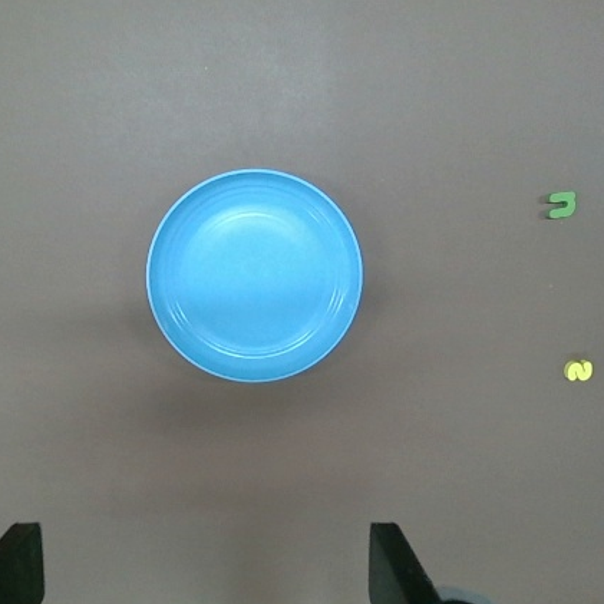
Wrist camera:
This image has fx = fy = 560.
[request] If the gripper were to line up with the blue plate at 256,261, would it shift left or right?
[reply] right
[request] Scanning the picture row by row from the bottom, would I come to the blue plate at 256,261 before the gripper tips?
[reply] no
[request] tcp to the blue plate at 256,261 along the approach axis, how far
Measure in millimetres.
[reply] 369 millimeters
